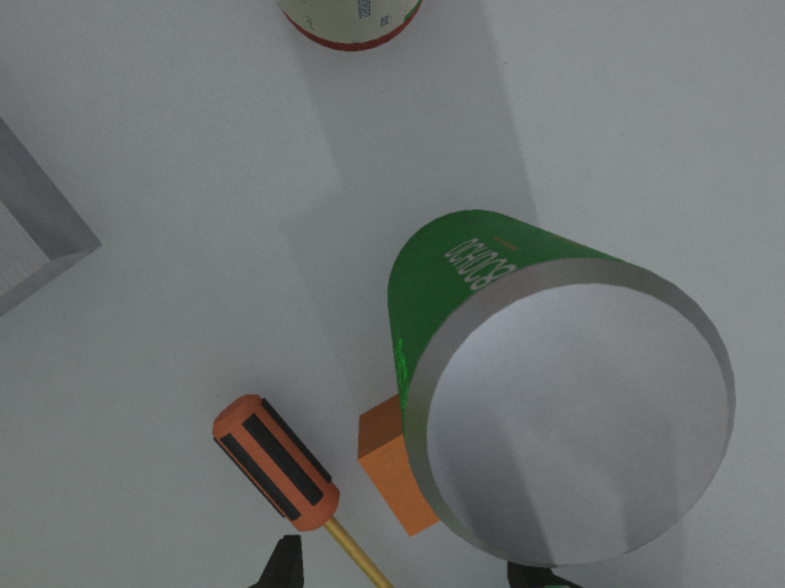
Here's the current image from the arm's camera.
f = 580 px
The screwdriver — how far ahead of the fingertips along the approach axis?

Roughly 2.2 inches

Work out how far the gripper fingertips are from the can.

Roughly 3.2 inches

Left of the end effector or right of it, where's the screwdriver?

Left

Estimate how far from the lens the spot at column 395, row 214 is.

Roughly 8.7 inches

Could you tell me the side and height adjustment to line the gripper up with the spot at column 395, row 214?

Left: 0.1 inches, then up: 3.6 inches

how far to strafe and how far to raise or lower to aim at the spot at column 63, row 420

Left: 5.4 inches, then up: 0.3 inches

how much further does the gripper need to advance to be level with the spot at column 286, row 238

Roughly 3.0 inches

To grab the spot at column 286, row 238, do I steer left or right?

Left

